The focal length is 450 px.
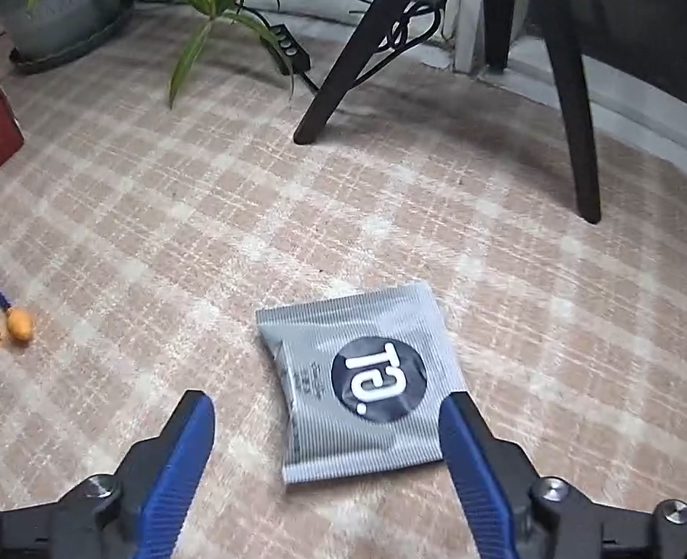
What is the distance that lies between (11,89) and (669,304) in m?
0.564

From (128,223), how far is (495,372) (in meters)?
0.198

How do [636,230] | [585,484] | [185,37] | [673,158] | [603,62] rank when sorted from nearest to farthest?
[585,484]
[636,230]
[673,158]
[603,62]
[185,37]

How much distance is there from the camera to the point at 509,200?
0.750 feet

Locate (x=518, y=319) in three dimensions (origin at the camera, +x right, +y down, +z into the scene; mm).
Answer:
(78, 18, 190)

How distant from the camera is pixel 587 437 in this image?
15.9cm

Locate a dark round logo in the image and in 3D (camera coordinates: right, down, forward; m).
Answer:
(367, 360), at (0.009, 0.032, 0.174)

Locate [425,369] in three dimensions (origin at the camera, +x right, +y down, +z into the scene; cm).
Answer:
(3.2, 3.5, 17.3)

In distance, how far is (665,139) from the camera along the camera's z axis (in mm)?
264

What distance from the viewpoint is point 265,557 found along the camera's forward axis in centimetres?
13.7

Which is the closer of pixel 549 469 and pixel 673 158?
pixel 549 469

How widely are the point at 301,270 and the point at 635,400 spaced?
166mm

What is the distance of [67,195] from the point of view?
23.7 centimetres

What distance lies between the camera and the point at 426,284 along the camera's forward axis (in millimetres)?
195

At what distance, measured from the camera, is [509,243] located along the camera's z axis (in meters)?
0.213

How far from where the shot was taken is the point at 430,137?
0.257 metres

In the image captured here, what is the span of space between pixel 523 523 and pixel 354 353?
0.375ft

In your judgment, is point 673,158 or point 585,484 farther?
point 673,158
